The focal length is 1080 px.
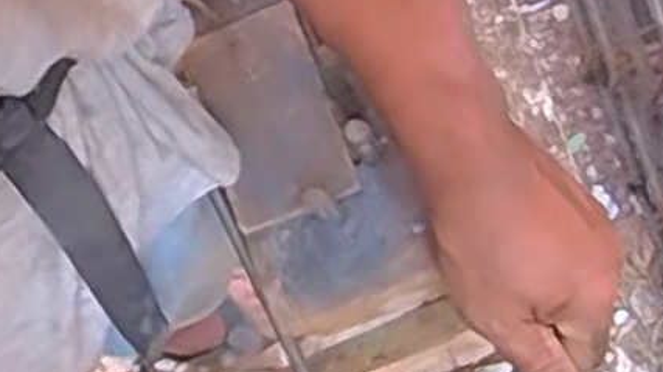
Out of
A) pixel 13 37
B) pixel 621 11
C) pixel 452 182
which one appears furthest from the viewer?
pixel 621 11

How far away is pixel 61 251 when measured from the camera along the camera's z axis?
42.2cm

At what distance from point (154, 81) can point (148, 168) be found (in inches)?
1.43

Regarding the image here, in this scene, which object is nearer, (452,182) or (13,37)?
(13,37)

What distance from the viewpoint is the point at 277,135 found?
0.496m

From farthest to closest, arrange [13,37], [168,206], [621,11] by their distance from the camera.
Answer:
[621,11] > [168,206] > [13,37]

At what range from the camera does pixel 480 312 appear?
17.21 inches

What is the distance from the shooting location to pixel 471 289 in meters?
0.434

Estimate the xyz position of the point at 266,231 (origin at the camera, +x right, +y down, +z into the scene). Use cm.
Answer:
(-2.9, 2.1, 49.5)

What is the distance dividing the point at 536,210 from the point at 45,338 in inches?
7.83

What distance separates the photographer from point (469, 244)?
0.425 m

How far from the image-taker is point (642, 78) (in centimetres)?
94.7

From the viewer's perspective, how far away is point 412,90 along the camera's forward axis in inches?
15.01

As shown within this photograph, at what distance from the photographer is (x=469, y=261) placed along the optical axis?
1.404 feet

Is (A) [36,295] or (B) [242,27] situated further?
(B) [242,27]

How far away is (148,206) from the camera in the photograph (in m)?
0.455

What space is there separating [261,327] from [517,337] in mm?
757

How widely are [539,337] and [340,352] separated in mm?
159

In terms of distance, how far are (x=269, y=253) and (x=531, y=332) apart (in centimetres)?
12.7

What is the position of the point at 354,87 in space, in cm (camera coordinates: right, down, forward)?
(1.1, -4.4, 49.1)

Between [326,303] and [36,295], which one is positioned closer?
[36,295]

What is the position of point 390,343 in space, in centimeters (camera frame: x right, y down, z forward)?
(3.1, 8.2, 56.4)

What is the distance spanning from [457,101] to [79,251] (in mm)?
155
